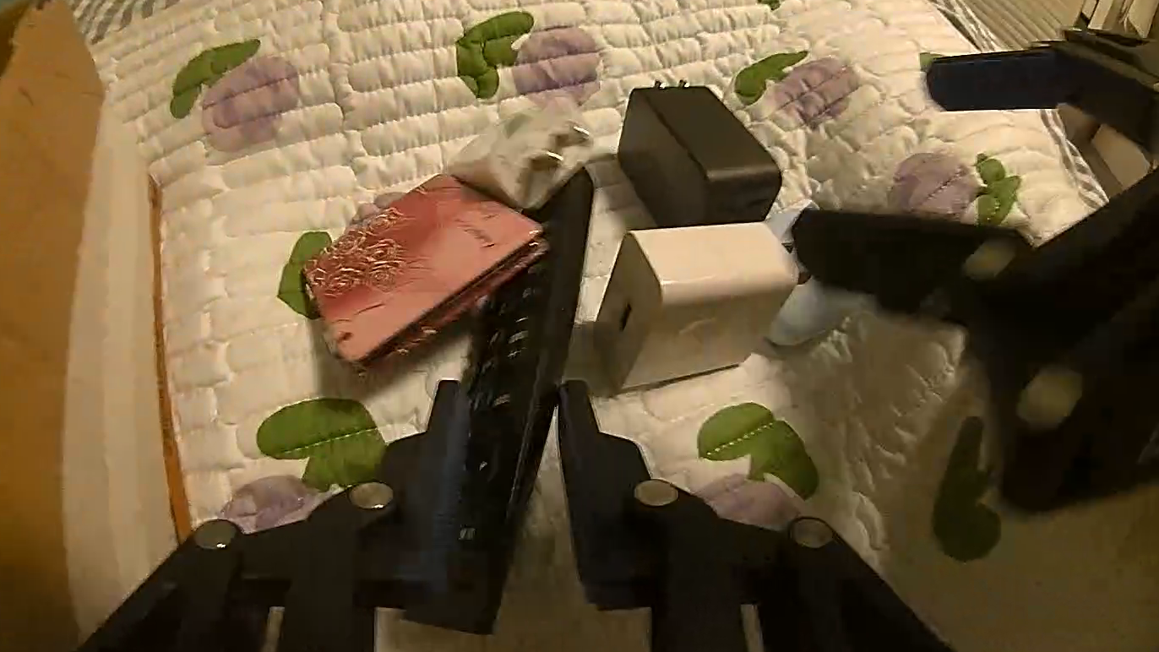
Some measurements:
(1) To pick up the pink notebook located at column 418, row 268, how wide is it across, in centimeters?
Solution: Somewhere near 7.0 centimeters.
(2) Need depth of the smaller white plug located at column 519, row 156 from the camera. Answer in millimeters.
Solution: That's 176 millimeters.
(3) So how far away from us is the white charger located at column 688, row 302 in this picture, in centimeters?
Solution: About 13.4 centimeters.
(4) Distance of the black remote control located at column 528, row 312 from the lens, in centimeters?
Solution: The depth is 14.9 centimeters.
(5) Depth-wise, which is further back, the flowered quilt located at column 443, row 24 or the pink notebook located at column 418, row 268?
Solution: The more distant is the flowered quilt.
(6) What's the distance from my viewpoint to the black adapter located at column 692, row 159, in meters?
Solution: I'd say 0.176 meters.
